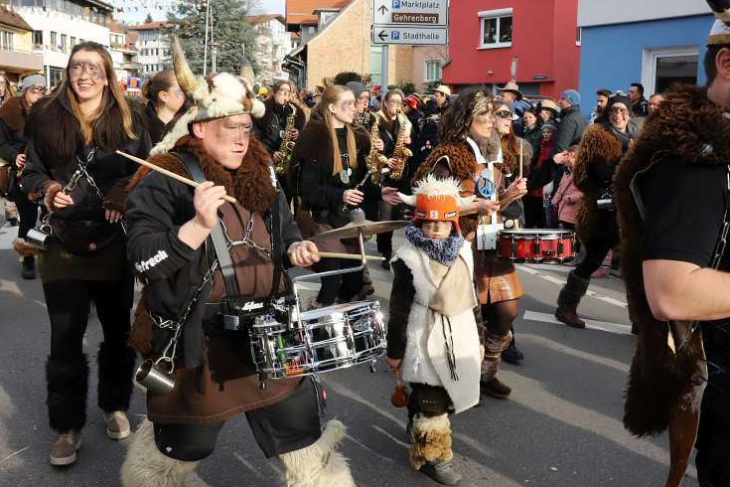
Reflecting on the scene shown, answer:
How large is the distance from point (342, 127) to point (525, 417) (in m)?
3.19

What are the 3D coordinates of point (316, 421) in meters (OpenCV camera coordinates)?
(-0.20, 0.73, 3.10)

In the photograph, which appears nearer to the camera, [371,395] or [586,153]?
[371,395]

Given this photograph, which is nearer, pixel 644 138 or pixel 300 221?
pixel 644 138

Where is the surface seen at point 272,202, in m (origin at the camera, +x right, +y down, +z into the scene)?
(-0.39, -0.17, 3.16)

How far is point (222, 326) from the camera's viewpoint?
116 inches

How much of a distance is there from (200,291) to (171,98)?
4.37m

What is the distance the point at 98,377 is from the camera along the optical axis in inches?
168

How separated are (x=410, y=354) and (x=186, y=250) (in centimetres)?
156

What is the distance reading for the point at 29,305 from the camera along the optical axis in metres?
6.94

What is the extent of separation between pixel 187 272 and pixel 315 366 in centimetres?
63

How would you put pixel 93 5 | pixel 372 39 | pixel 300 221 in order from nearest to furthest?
1. pixel 300 221
2. pixel 372 39
3. pixel 93 5

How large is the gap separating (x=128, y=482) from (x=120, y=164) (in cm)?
167

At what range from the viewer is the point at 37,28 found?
5797 centimetres

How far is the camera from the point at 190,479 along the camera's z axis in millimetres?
3798

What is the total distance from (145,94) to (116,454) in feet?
13.6

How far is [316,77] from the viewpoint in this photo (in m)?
52.0

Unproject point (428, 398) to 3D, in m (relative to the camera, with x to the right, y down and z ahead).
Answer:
(0.32, 0.79, 3.88)

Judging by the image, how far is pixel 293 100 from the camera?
33.8ft

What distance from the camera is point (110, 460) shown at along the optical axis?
13.1ft

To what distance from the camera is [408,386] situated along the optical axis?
398 cm

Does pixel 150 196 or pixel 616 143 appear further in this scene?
pixel 616 143

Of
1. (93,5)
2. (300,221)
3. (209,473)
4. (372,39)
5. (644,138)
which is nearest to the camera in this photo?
(644,138)
